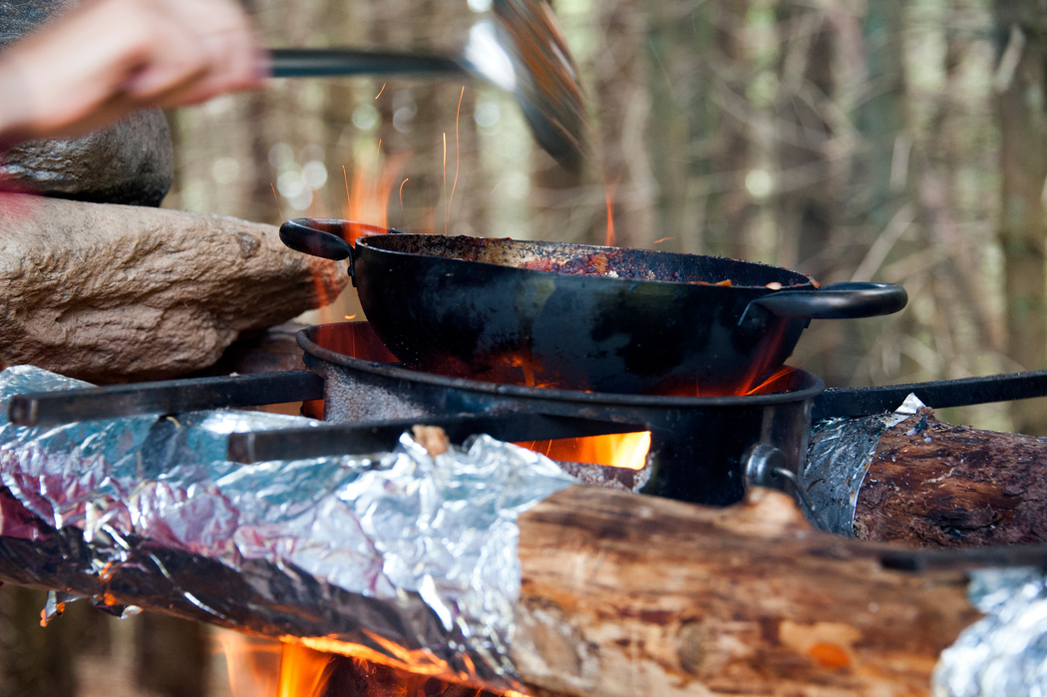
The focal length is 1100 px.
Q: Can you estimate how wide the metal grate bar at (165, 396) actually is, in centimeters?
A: About 1.6 cm across.
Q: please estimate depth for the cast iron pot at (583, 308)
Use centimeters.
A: 56.5 cm from the camera.
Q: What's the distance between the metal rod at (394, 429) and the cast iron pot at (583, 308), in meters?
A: Close to 0.117 m.
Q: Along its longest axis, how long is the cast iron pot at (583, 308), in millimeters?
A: It's about 330 mm long.
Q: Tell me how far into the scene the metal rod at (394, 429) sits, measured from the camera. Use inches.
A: It's roughly 20.9 in from the lens.
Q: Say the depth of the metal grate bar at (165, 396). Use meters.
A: It's roughly 0.565 m from the lens.
